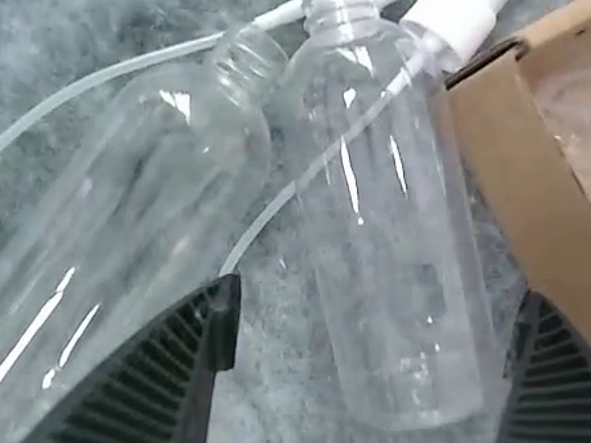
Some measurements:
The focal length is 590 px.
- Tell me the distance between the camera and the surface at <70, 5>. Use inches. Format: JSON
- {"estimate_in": 6.9}
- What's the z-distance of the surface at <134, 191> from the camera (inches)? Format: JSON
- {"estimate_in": 6.8}
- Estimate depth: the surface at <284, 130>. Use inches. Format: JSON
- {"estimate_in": 7.1}
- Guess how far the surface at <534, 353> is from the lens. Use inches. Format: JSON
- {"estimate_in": 4.2}
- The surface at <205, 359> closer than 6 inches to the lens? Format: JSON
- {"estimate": true}
